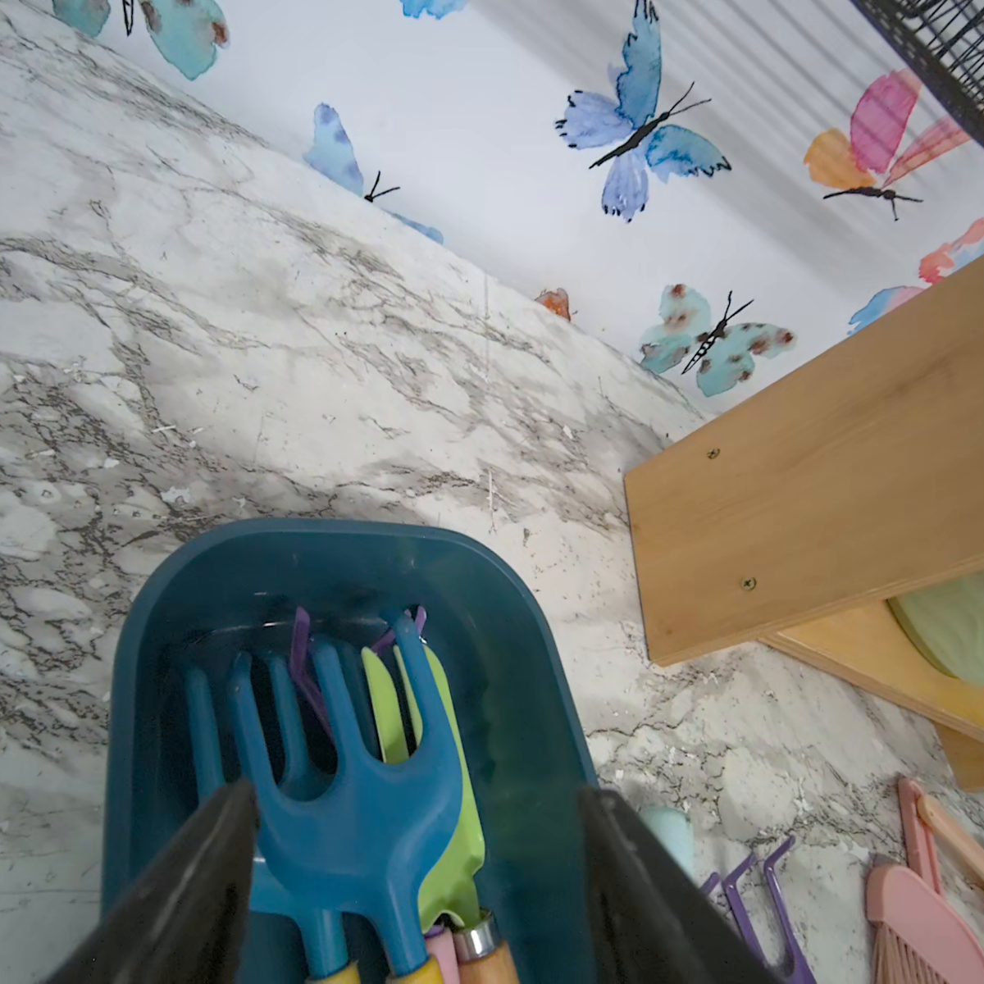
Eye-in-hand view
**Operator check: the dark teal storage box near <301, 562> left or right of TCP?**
left

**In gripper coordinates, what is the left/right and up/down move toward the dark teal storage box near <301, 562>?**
left 44 mm, then down 29 mm

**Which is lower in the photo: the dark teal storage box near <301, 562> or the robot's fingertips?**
the robot's fingertips

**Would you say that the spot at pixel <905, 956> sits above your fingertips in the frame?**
no

